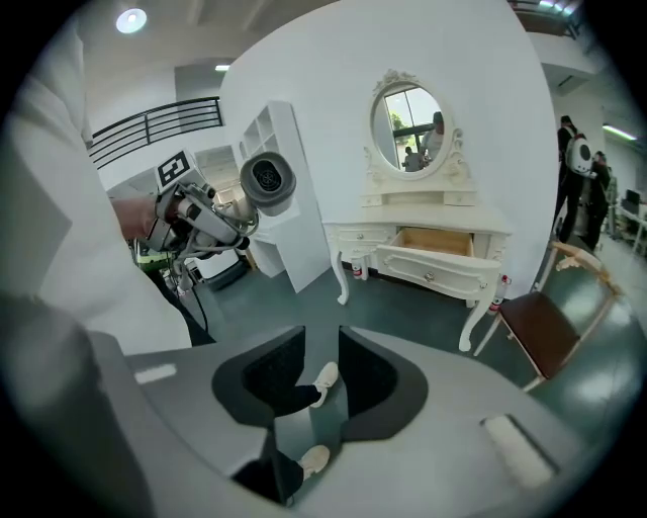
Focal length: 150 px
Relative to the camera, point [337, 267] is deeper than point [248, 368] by 108 cm.
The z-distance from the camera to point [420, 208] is 74 cm.
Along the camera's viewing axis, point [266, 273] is 212 cm out.
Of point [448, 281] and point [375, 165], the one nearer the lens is point [448, 281].
